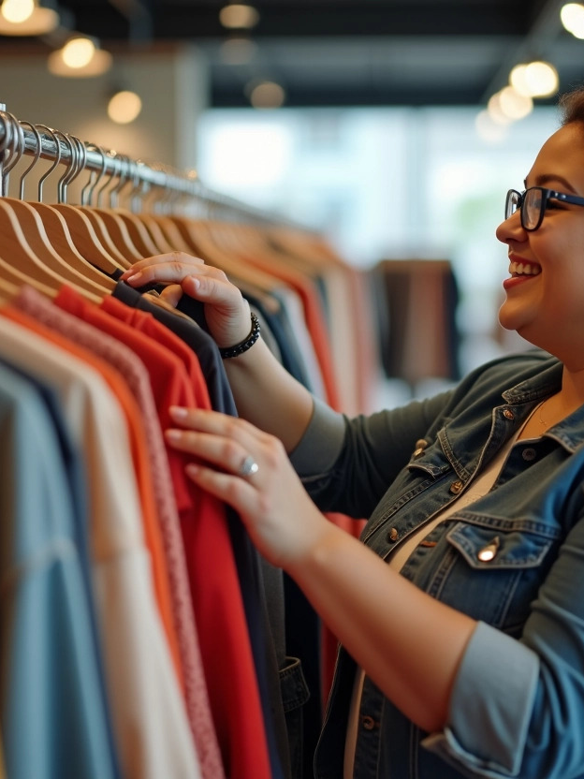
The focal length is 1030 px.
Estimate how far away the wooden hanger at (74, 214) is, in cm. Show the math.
Edge pixels: (59, 131), (99, 282)
Real span: about 23.5 cm
Span in the image = sqrt((99 - 59)^2 + (282 - 131)^2) = 156 px
Depth = focal length * real span / span in the image = 1030 * 23.5 / 156 = 155.2 cm
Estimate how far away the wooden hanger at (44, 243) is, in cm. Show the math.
Edge pixels: (21, 121), (69, 283)
Real span: about 22.7 cm
Span in the image = sqrt((69 - 21)^2 + (283 - 121)^2) = 169 px
Depth = focal length * real span / span in the image = 1030 * 22.7 / 169 = 138.3 cm
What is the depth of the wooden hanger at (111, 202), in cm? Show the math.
Edge pixels: (113, 150), (117, 260)
Real span: about 18.6 cm
Span in the image = sqrt((117 - 113)^2 + (260 - 150)^2) = 110 px
Depth = focal length * real span / span in the image = 1030 * 18.6 / 110 = 174.2 cm
